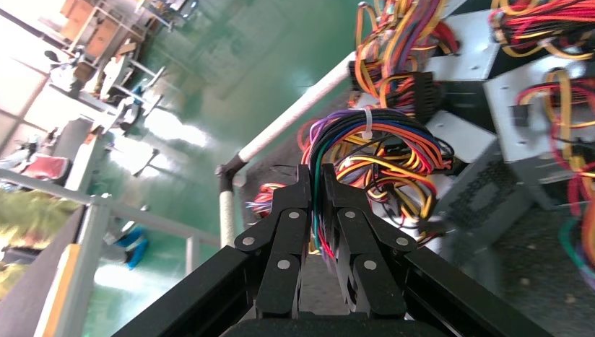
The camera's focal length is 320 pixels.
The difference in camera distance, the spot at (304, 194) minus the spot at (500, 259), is -8.3 in.
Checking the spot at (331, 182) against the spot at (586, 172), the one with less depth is the spot at (331, 182).
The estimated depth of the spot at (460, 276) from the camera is 3.6 in.
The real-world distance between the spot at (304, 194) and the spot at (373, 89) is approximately 9.5 in.
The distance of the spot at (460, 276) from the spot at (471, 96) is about 10.9 in.
